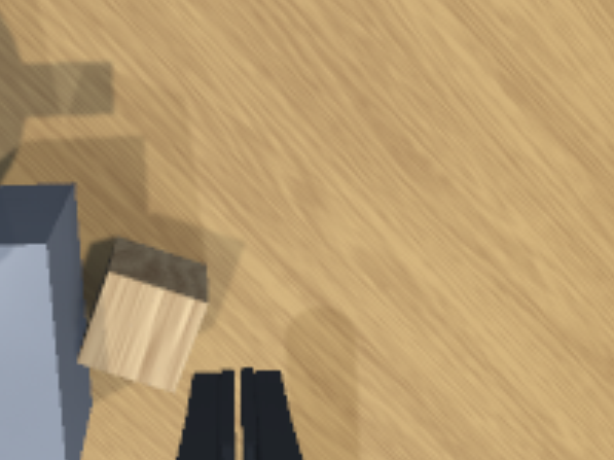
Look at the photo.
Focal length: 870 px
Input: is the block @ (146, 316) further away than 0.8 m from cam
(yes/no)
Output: no
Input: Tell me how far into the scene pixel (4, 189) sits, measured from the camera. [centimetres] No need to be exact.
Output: 38 cm, roughly.
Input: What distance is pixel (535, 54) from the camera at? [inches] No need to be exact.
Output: Around 16 in.
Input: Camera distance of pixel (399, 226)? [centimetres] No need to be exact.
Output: Somewhere near 42 cm.
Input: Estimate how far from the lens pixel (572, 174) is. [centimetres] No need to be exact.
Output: Somewhere near 42 cm.
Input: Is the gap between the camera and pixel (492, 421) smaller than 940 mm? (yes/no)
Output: yes
